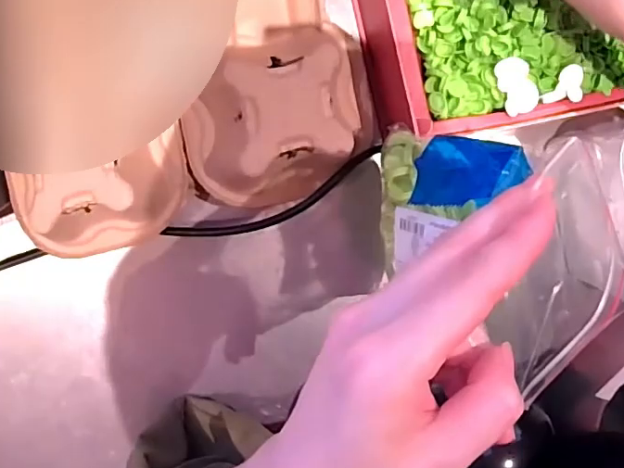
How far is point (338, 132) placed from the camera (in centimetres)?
28.7

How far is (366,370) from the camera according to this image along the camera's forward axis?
0.517 ft

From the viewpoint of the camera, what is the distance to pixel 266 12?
30.4 centimetres

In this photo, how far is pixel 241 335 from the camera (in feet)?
1.170

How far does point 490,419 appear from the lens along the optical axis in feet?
0.542

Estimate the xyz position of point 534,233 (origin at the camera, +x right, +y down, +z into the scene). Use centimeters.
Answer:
(6.7, 0.0, 16.6)

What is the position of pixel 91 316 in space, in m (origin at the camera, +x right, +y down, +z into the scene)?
(-0.138, 0.048, 0.333)

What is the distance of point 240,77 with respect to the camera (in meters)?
0.271

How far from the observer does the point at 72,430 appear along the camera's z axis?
33.9cm

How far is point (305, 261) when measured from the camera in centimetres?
35.6

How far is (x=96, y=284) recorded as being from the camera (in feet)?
1.089
